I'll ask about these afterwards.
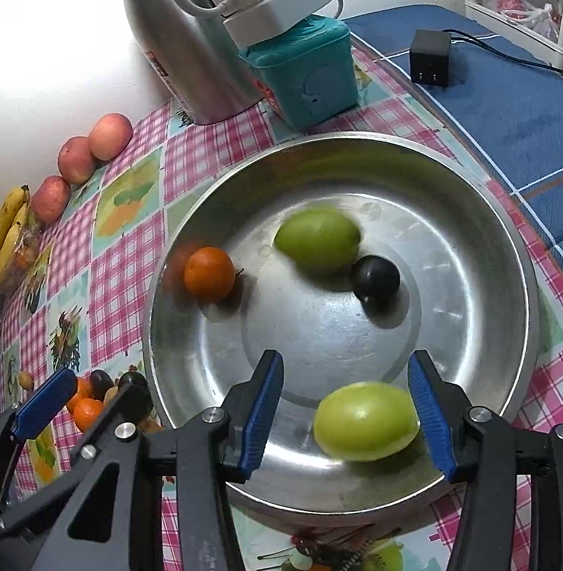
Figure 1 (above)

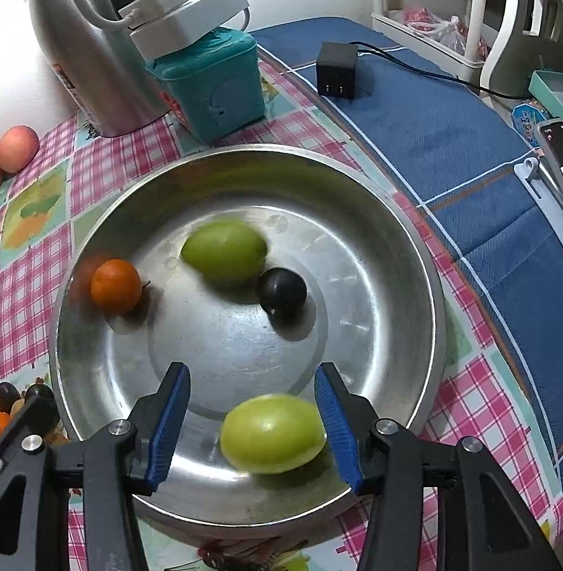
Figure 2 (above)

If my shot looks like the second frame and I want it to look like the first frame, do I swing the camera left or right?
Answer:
left
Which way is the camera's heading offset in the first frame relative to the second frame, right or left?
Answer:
left
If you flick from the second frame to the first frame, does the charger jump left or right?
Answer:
right
